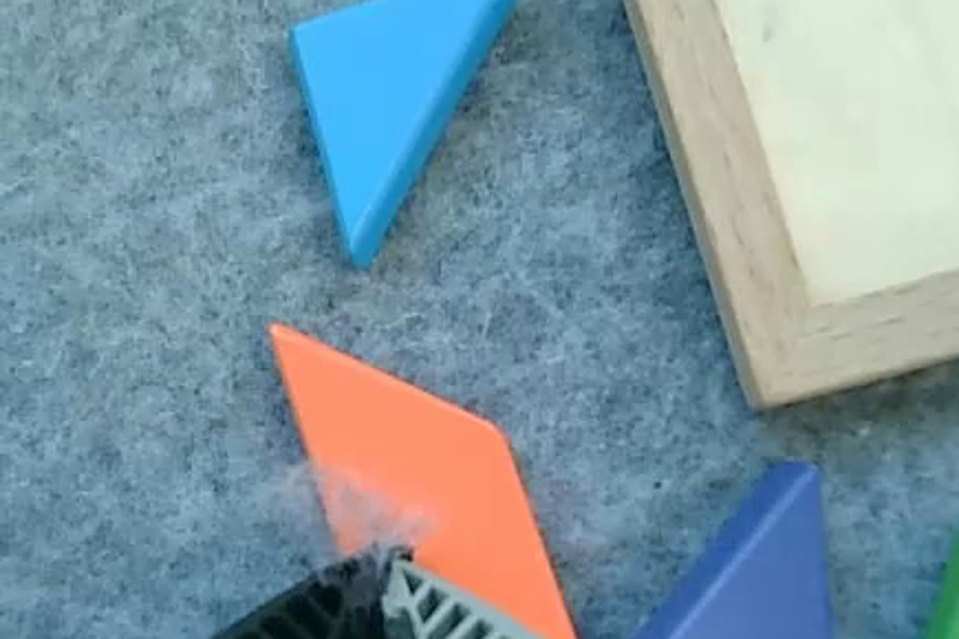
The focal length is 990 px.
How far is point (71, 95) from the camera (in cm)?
15.1
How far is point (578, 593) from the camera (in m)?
0.132
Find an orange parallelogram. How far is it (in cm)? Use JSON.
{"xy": [395, 448], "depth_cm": 12.8}
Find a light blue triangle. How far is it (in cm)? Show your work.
Location: (386, 67)
Opposite edges: (295, 27), (451, 114)
Size in pixels = √((451 - 295)² + (114 - 27)²) = 179 px
Real size ≈ 2.5 cm
Depth = focal length × real size / size in pixels = 990 × 2.5 / 179 = 13.8 cm
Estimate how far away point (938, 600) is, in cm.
12.0
